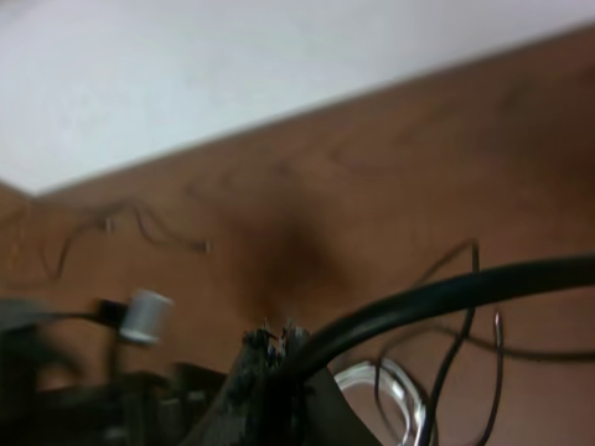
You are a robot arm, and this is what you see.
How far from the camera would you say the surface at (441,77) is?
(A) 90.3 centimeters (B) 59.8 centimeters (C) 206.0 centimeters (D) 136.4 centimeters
B
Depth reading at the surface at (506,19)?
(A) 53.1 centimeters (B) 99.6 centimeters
A
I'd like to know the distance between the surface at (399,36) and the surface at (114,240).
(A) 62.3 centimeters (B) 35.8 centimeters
A
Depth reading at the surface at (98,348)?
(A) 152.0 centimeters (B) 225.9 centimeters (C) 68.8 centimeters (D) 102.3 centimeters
C
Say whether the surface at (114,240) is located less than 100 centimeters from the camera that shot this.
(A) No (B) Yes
B
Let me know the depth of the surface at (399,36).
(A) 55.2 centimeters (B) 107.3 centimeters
A
